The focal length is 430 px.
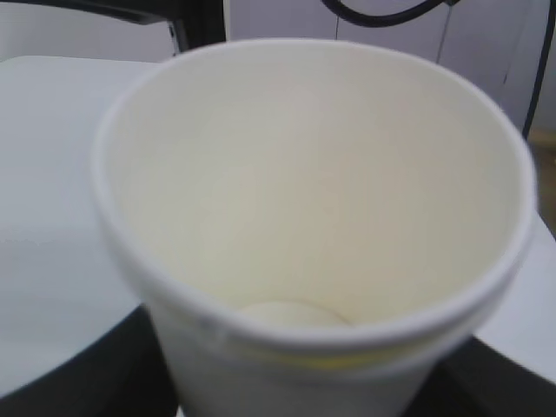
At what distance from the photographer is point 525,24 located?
3.231ft

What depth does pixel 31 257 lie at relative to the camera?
0.249 metres

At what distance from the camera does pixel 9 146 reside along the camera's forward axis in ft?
1.158

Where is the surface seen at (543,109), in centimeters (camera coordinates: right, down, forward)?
(71.2, -22.7, 115.8)

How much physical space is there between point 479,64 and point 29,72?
0.966 metres

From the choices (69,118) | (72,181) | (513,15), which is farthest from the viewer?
(513,15)

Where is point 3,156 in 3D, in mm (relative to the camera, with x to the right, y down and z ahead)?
(-216, -30, 339)

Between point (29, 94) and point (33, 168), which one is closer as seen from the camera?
point (33, 168)

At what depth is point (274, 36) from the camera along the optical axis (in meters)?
1.098

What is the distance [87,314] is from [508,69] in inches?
44.18

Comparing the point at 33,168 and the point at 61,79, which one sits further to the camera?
the point at 61,79

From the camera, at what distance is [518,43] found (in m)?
1.011

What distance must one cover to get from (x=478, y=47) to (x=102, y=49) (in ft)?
2.779

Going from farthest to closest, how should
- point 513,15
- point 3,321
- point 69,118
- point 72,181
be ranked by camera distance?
point 513,15
point 69,118
point 72,181
point 3,321

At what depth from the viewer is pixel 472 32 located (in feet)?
3.299

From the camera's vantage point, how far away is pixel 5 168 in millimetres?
325

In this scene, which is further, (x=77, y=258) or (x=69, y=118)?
(x=69, y=118)

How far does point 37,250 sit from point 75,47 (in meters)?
0.421

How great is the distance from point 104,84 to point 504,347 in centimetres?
44.1

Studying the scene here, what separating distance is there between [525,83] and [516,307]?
3.349 feet

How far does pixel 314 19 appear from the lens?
1.058 metres

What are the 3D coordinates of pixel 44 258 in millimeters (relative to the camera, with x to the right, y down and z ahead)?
(-135, 37, 249)

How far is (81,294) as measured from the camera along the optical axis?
227 millimetres
